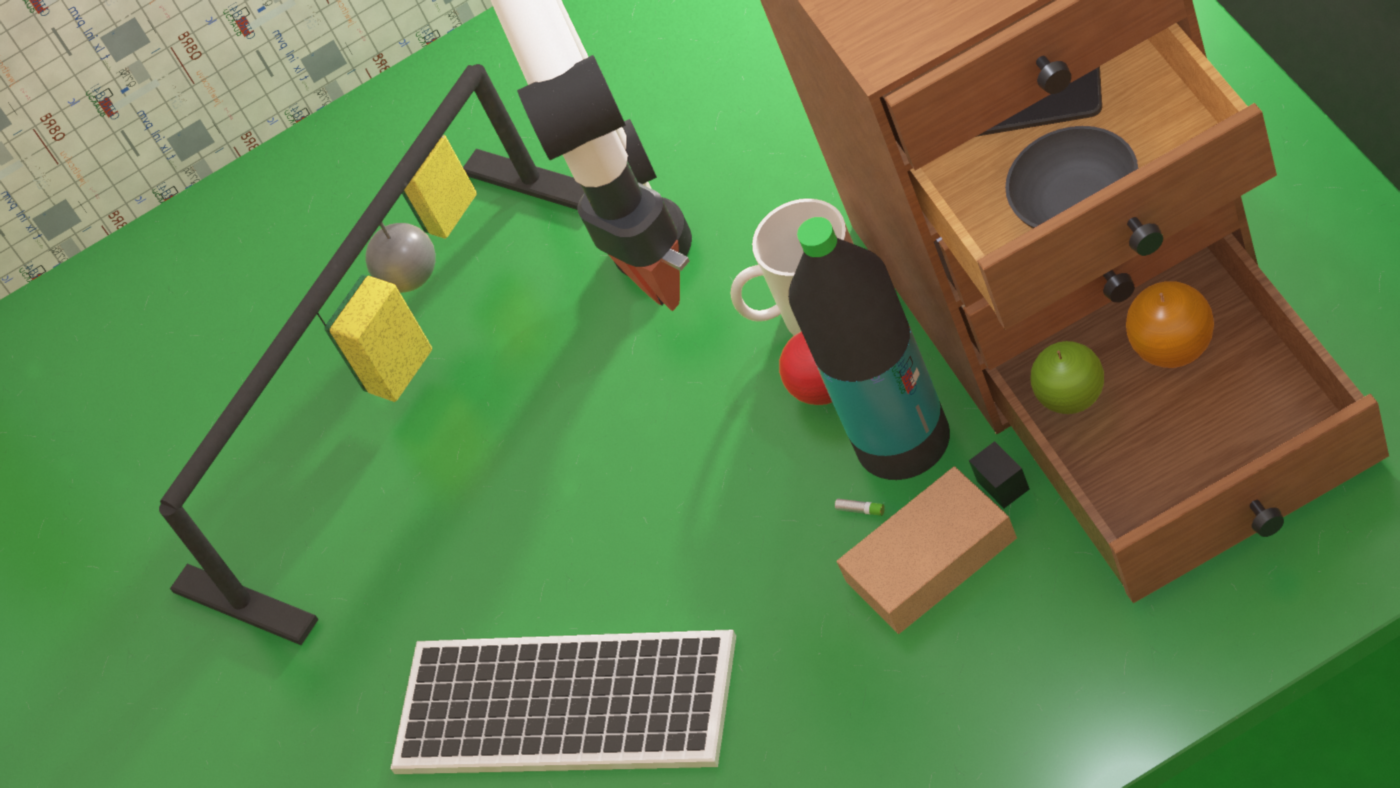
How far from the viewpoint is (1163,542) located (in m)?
2.656

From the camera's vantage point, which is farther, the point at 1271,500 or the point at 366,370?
the point at 366,370

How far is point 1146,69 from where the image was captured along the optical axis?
266.2cm

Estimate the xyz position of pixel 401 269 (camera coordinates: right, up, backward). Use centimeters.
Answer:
(-28.2, 11.8, -300.9)

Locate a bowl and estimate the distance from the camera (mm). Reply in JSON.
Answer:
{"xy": [1065, 171], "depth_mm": 2619}

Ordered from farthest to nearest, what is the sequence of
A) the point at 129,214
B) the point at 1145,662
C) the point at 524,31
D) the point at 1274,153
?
the point at 129,214, the point at 1274,153, the point at 1145,662, the point at 524,31

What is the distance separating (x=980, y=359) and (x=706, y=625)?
1.110ft

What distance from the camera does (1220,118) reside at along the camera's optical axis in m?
2.592

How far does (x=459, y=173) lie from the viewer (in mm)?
3075

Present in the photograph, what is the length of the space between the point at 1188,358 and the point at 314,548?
2.749ft

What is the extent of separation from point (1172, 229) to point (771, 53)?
0.747 metres

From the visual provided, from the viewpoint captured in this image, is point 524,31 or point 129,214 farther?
point 129,214

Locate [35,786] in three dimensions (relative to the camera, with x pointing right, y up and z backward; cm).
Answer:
(-61.2, -36.2, -293.7)

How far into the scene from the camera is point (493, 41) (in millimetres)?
3324

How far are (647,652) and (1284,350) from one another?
62.0cm

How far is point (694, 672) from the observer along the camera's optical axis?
9.121 feet

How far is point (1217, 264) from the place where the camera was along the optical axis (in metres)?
2.877

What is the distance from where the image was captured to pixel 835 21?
2.541 meters

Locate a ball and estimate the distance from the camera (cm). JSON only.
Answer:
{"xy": [401, 256], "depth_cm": 300.7}
